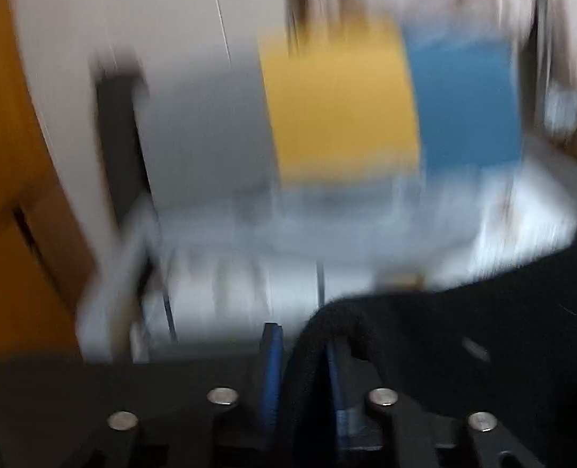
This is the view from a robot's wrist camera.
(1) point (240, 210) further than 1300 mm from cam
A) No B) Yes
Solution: A
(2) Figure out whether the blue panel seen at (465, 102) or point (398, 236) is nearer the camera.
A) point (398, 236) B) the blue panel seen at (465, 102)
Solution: A
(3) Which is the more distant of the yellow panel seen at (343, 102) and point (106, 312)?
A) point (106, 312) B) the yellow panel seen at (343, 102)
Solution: B
